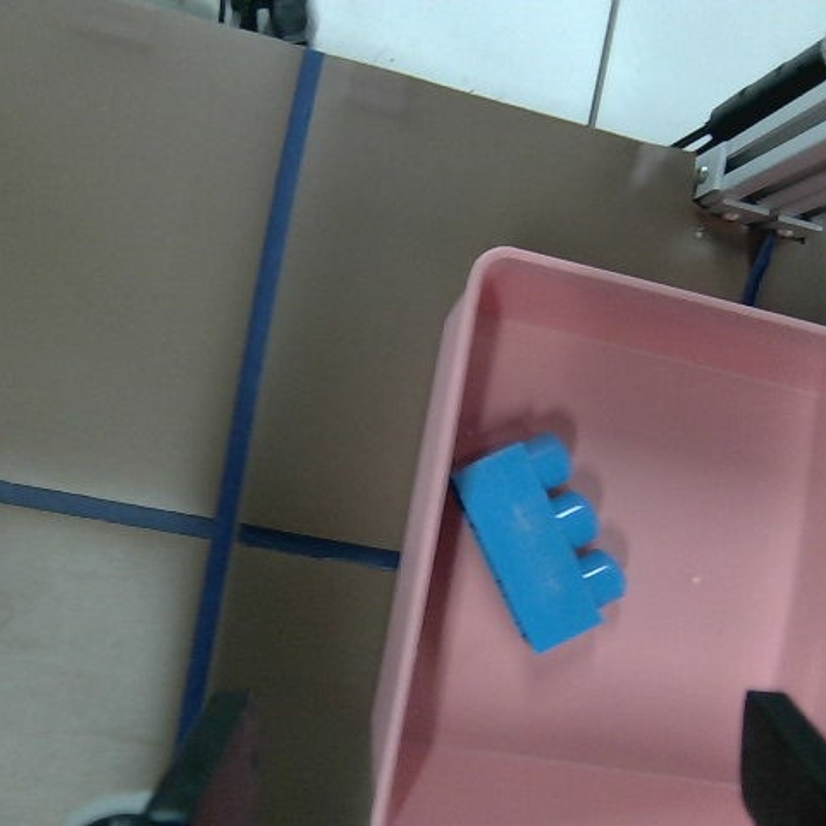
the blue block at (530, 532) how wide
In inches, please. approximately 2.2 inches
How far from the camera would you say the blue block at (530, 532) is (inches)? approximately 15.1 inches
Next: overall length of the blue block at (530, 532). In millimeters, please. approximately 98 millimeters
